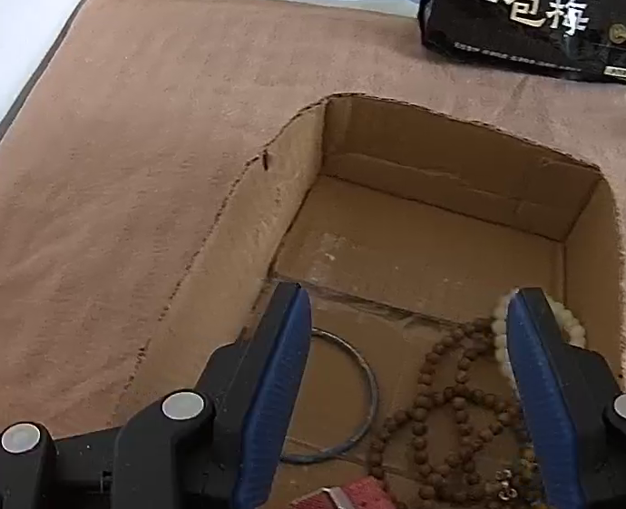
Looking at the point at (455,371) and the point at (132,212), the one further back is the point at (132,212).
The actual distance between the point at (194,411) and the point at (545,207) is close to 265 millimetres.
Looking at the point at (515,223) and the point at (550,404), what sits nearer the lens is the point at (550,404).
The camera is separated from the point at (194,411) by 80 millimetres.
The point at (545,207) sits 295 millimetres from the camera.
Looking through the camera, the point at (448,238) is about 309 millimetres away.
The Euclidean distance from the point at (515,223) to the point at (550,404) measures 251 millimetres.
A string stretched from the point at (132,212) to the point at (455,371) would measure 198 millimetres.
